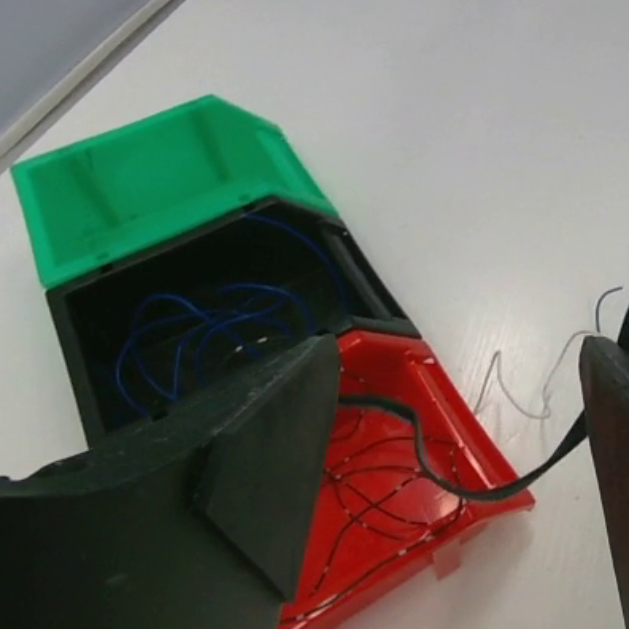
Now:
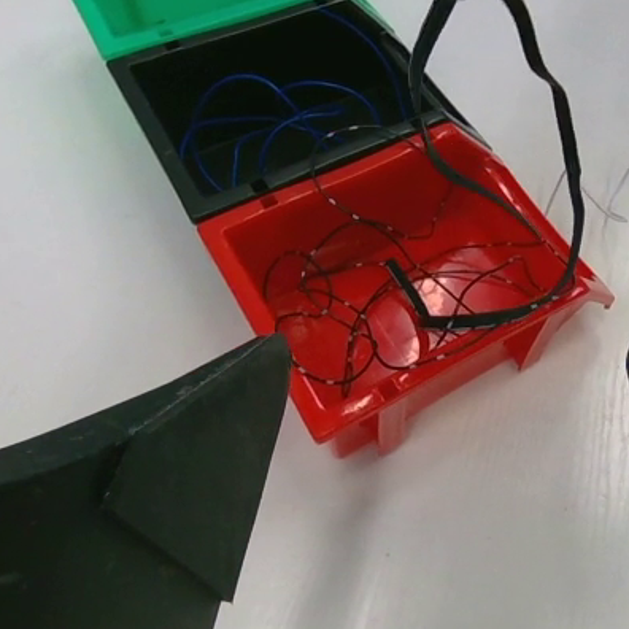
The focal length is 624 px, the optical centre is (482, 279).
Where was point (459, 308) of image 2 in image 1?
[379, 514]
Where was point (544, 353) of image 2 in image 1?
[465, 559]
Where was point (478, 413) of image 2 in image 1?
out of view
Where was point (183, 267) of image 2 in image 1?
hidden
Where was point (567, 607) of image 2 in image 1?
out of view
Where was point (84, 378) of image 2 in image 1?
hidden
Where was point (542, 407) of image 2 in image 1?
[460, 623]
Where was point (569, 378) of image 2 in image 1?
[492, 587]
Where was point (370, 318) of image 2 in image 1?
hidden
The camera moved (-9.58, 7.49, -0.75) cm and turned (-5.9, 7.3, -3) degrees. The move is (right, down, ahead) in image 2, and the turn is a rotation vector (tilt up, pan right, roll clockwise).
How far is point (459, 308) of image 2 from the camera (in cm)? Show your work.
Same point in image 1: (379, 514)
Lens distortion: small
Corrected for the turn = (379, 514) rotated by (5.9, -7.3, 3) degrees = (289, 441)
Disparity in x = 289 - 459 = -170 px
Pixels from centre = 289 - 482 = -193 px
Depth = (focal length * move right - pixels from centre * move ahead) / disparity = (624 * (-9.58) - (-193) * (-0.75)) / (-170) = (-5977.92 - 144.75) / (-170) = -6122.67 / (-170) = 36.0 cm
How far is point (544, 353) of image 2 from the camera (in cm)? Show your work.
Same point in image 1: (465, 559)
Lens distortion: small
Corrected for the turn = (465, 559) rotated by (5.9, -7.3, 3) degrees = (374, 485)
Disparity in x = 374 - 544 = -170 px
Pixels from centre = 374 - 482 = -108 px
Depth = (focal length * move right - pixels from centre * move ahead) / disparity = (624 * (-9.58) - (-108) * (-0.75)) / (-170) = (-5977.92 - 81) / (-170) = -6058.92 / (-170) = 35.6 cm
